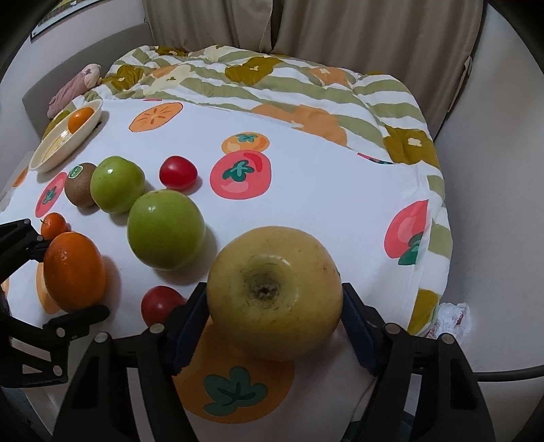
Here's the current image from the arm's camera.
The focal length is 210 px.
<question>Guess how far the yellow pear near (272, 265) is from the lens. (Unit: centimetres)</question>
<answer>8.3 centimetres</answer>
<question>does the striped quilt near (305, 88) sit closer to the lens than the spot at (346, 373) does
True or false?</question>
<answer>false</answer>
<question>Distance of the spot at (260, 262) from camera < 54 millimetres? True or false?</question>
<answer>false</answer>
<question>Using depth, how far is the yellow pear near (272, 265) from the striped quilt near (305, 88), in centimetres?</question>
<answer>69.6 centimetres</answer>
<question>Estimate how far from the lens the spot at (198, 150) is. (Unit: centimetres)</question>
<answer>19.9 centimetres</answer>
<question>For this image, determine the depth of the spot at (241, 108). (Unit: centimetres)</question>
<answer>53.3 centimetres</answer>
